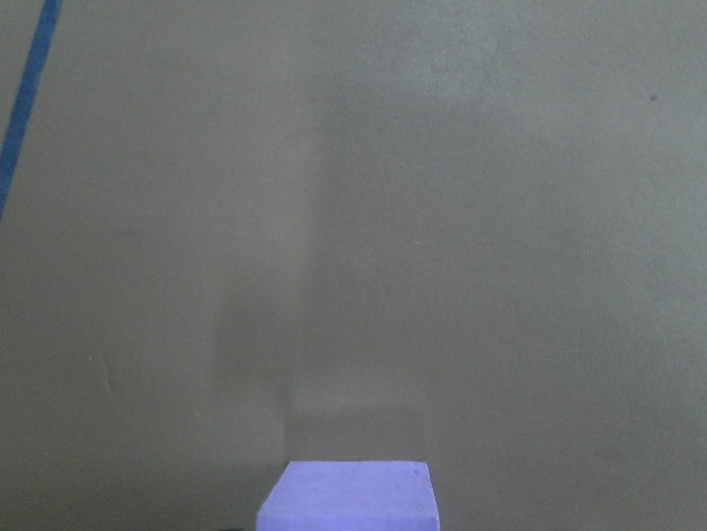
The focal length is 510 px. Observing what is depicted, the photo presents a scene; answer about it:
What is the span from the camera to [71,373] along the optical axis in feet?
0.775

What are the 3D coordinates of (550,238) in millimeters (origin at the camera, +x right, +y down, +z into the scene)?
(88, -11, 230)

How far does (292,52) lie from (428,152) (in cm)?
8.1

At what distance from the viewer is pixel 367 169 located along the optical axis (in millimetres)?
237

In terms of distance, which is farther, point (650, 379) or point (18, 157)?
point (18, 157)

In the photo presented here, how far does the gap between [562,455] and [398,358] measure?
8.2cm

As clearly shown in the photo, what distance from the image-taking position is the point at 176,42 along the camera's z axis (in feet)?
0.813

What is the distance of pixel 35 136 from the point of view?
24.8 cm

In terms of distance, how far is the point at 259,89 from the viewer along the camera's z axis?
24.3 centimetres

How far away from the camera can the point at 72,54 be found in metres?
0.251

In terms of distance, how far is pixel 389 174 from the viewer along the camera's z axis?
23.6cm

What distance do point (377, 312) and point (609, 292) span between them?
0.103 m

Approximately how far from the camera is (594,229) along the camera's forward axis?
9.01 inches

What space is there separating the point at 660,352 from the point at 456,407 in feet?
0.301

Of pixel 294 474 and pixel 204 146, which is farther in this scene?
pixel 204 146

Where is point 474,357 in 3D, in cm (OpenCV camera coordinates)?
(5.3, 4.2, 22.7)

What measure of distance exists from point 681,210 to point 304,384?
0.609 ft

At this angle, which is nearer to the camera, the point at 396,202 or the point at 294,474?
the point at 294,474

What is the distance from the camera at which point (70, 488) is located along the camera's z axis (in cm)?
23.2

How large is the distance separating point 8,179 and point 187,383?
133 mm

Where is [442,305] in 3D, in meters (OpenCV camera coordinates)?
(0.039, 0.019, 0.230)
